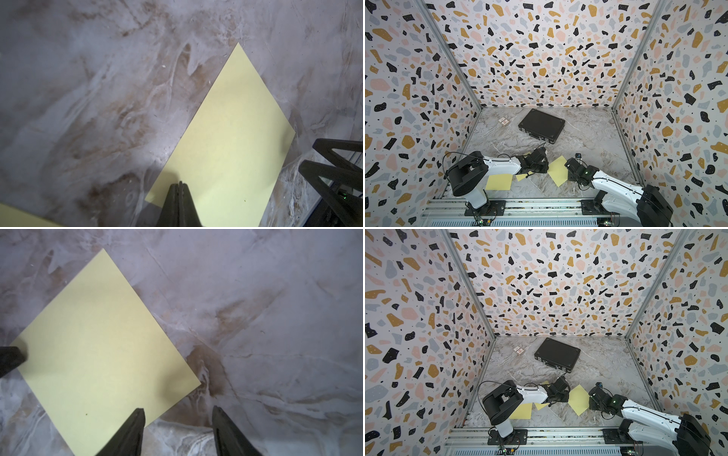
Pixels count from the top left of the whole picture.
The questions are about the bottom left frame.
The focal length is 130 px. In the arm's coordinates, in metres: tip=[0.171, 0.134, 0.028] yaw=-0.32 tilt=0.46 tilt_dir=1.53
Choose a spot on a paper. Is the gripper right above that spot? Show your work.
Paper: pixel (98, 346)
Where the gripper would land: (182, 402)
Error right in the image ~ -0.081 m
Error up in the image ~ 0.045 m
Image right, in the arm's axes = (cos(yaw), sin(yaw)) = (cos(-0.32), sin(-0.32)) = (0.949, -0.315)
Image up, in the arm's axes = (-sin(yaw), cos(yaw)) = (0.315, 0.949)
Move = error right * image right + error up * image up = -0.081 * (0.949, -0.315) + 0.045 * (0.315, 0.949) = (-0.063, 0.068) m
Target = tip + move = (0.171, 0.134) + (-0.063, 0.068) = (0.108, 0.202) m
Distance to move = sqrt((-0.063)**2 + 0.068**2) = 0.093 m
Lined up (within 0.02 m)? 0.093 >= 0.02, so no
